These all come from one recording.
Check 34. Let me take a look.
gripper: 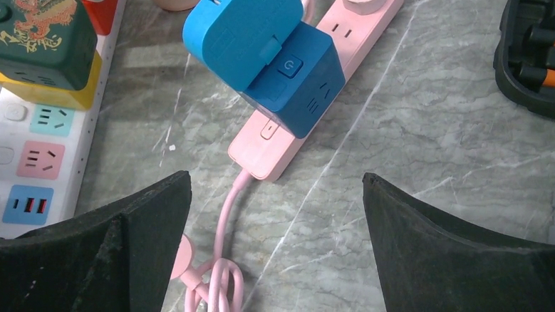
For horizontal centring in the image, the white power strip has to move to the right.
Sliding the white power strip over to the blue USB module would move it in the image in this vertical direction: up.
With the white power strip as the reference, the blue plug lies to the right in the picture.
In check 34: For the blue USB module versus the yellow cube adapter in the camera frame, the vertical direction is up.
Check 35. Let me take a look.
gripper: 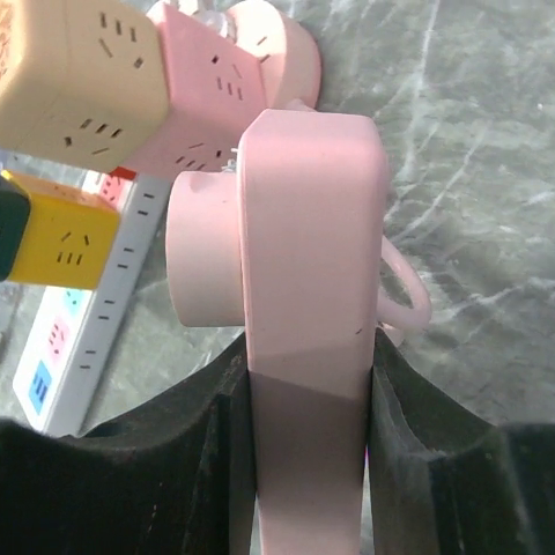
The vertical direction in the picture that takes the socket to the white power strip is down.
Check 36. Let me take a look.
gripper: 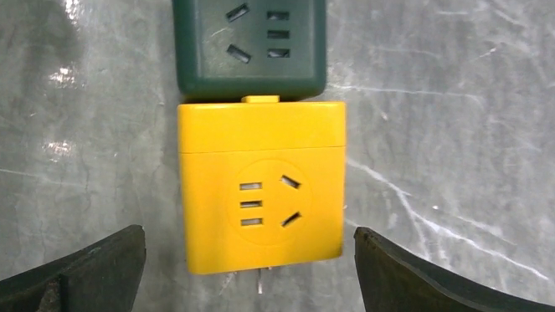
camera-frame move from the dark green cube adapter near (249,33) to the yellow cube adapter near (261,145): 4 mm right, 38 mm down and 1 mm forward
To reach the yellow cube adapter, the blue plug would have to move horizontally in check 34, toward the left.
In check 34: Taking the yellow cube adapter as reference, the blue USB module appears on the right side in the photo.
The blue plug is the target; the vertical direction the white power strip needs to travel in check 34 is up.
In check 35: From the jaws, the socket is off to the left as seen in the photo.
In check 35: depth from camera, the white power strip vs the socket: farther
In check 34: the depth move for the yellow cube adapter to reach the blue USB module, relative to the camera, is closer
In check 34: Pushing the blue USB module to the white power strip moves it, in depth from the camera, farther
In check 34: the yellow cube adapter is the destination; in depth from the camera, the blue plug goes farther
